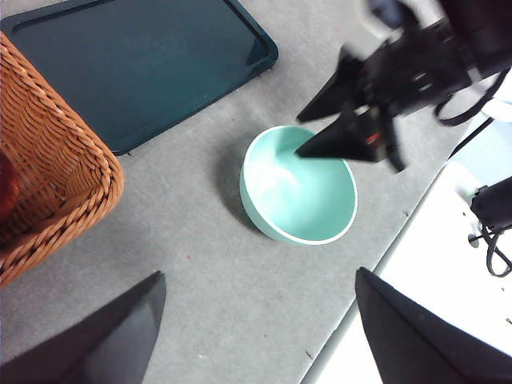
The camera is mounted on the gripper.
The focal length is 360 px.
Operator: Should you shift left or right to be lined up with the bowl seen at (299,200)?
Robot: right
Operator: In gripper-forward terms, how far away is the bowl from the tips?
Robot: 260 mm
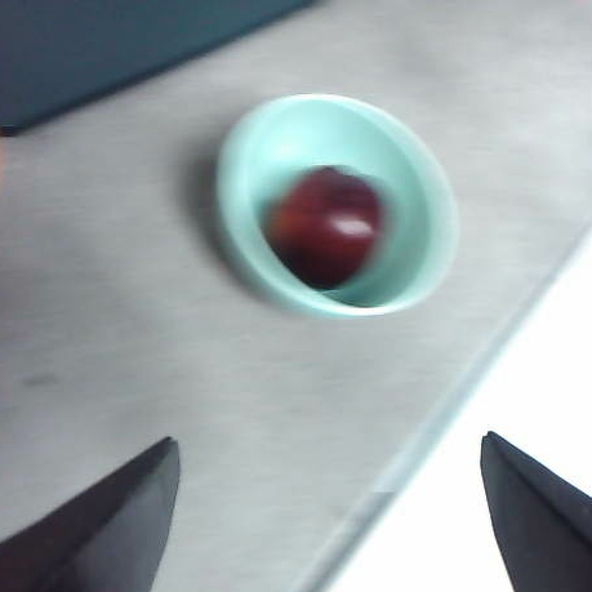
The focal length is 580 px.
Operator: Should you shift left or right to be lined up with the teal bowl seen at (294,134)?
Robot: left
Operator: In gripper-forward terms, how far away is the teal bowl from the tips?
Robot: 225 mm
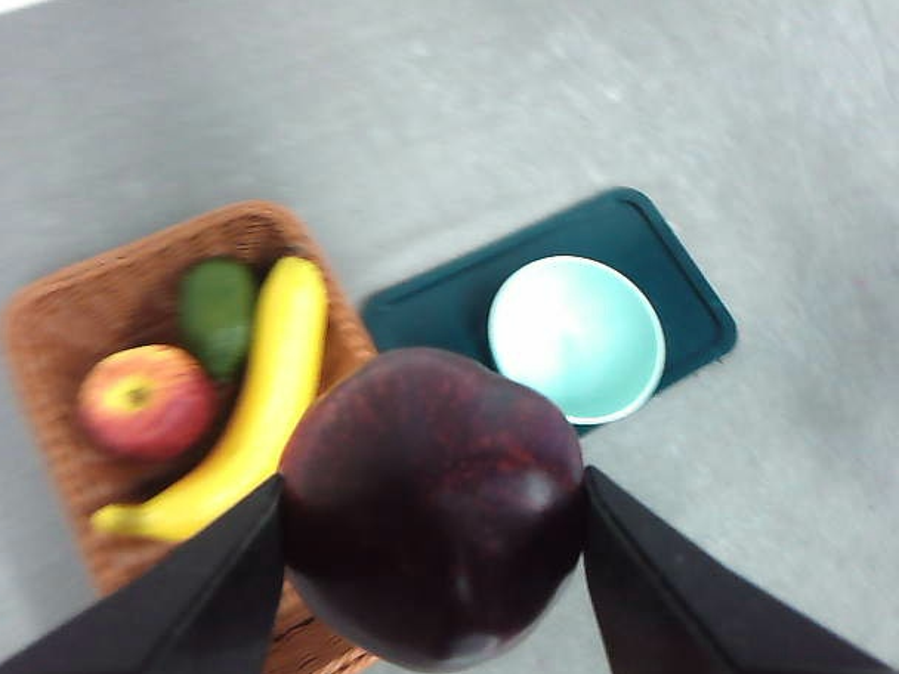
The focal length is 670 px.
Operator: Should you shift left or right to be lined up with the red fruit seen at (148,395)?
Robot: left
Operator: In gripper-forward terms, how far away is the wicker basket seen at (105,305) from the tips?
Robot: 319 mm
